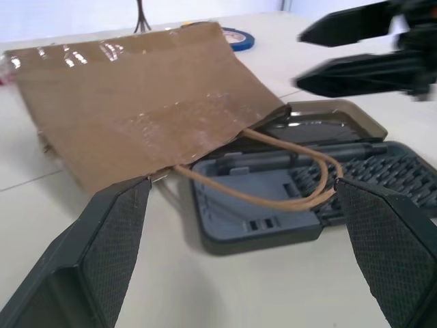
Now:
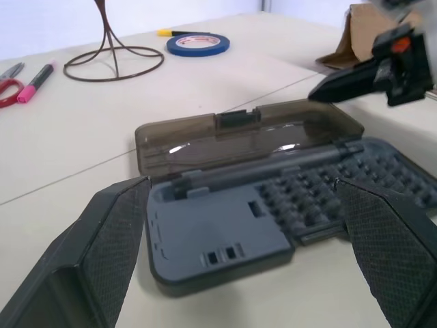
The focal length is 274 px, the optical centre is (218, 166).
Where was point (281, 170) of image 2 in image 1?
[312, 160]
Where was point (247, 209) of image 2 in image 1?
[282, 189]
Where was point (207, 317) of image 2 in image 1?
[247, 273]
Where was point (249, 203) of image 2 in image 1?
[284, 185]
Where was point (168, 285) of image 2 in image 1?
[216, 243]
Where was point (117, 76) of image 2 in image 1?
hidden
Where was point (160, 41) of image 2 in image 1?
hidden
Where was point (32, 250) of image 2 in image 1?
hidden
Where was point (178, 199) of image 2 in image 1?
[222, 175]
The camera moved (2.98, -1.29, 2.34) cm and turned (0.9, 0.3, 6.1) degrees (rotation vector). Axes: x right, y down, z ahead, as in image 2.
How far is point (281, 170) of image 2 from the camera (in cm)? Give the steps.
In image 1: (312, 160)
Lens distortion: small
With the camera's turn undone = (312, 160) rotated by (-0.9, -0.3, -6.1) degrees = (309, 154)
Shift in x = 309 - 281 = 28 px
Pixels from centre = 309 - 218 = 91 px
Depth = (focal length · move right - pixels from centre · move ahead) / shift = (274 · 2.98 - 91 · 2.34) / 28 = (816.52 - 212.94) / 28 = 603.58 / 28 = 21.6 cm
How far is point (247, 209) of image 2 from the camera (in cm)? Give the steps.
In image 1: (282, 189)
Lens distortion: small
With the camera's turn undone = (282, 189) rotated by (-0.9, -0.3, -6.1) degrees = (283, 186)
Shift in x = 283 - 247 = 36 px
Pixels from centre = 283 - 218 = 65 px
Depth = (focal length · move right - pixels from centre · move ahead) / shift = (274 · 2.98 - 65 · 2.34) / 36 = (816.52 - 152.1) / 36 = 664.42 / 36 = 18.5 cm
